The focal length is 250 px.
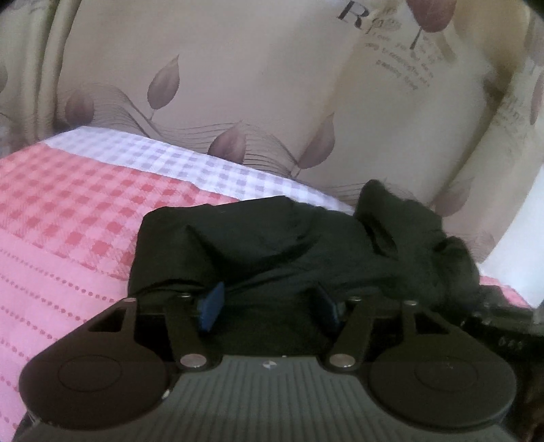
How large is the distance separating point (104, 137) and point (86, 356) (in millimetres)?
380

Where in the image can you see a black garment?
[272,245]

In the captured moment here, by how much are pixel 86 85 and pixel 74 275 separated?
1.141 ft

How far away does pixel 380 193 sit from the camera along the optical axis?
0.949 feet

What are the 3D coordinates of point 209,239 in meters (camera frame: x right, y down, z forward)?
(-0.034, 0.007, 0.148)

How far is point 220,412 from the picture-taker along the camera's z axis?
0.042 metres

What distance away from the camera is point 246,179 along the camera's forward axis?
1.127 ft

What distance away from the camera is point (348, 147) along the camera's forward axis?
0.329 m

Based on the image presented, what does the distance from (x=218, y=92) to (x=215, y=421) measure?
1.239ft

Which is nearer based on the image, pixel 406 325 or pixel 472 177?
pixel 406 325

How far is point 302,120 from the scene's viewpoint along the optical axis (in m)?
0.333

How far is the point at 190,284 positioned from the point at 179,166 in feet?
0.773

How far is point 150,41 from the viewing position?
275mm

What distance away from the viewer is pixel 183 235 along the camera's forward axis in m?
0.142

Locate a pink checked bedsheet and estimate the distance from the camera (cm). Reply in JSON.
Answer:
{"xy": [68, 211], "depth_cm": 17.4}

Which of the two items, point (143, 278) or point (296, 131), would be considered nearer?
point (143, 278)

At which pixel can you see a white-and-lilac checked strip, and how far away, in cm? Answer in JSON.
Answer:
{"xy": [153, 159], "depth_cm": 30.7}

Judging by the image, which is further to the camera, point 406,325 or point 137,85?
point 137,85

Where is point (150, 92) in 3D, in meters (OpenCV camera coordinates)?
(-0.186, -0.213, 0.331)

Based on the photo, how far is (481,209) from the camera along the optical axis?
0.344m
